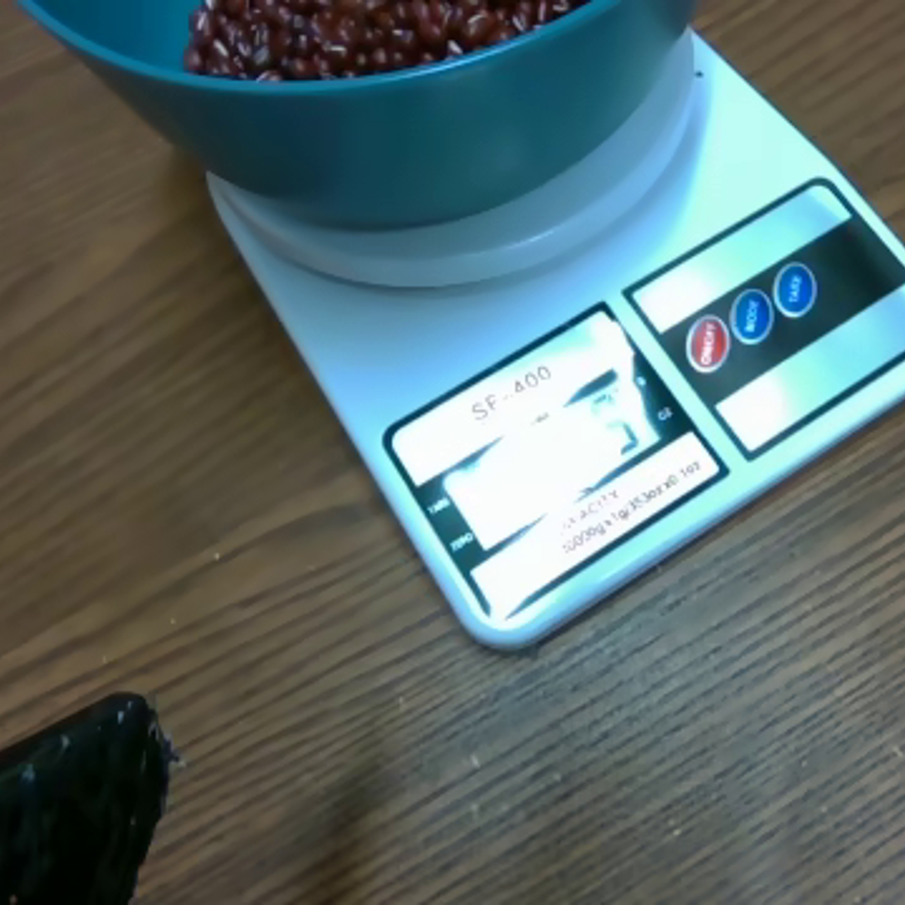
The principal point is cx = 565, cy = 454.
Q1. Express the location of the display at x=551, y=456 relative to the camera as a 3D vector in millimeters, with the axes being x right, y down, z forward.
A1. -3, 0, 202

